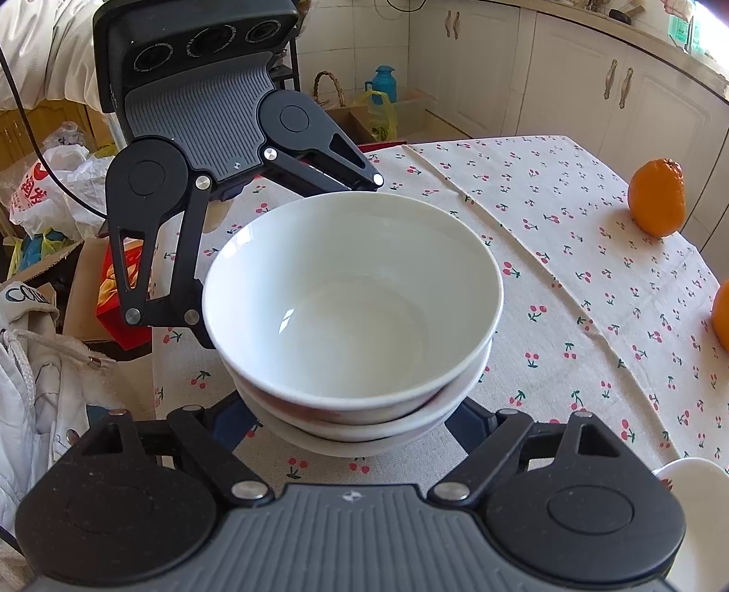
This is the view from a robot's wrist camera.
(1) From the viewpoint of this shot, is point [90, 335] under 22 cm away? (yes/no)
Solution: no
(2) Is point [204, 139] nearer the camera than point [153, 62], or is it the reverse?
Solution: point [153, 62]
(3) How far is point [175, 179] from me, looking through this camera, in cm? A rough figure will do.
Solution: roughly 13 cm
(4) Point [90, 335] is how far from point [204, 139], in cm? A rough figure will do.
Solution: roughly 50 cm
(5) Is point [407, 406] further back in the scene than point [394, 232]? (yes/no)
Solution: no
